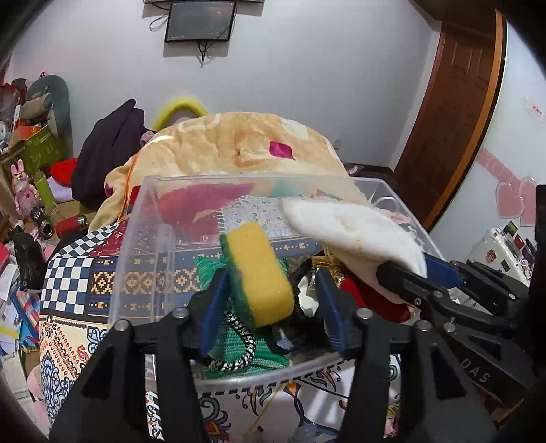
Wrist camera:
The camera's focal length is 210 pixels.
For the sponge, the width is 3.1 centimeters.
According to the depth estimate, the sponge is 10.6 centimeters from the camera.
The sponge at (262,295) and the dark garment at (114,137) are 73.9 centimeters apart.
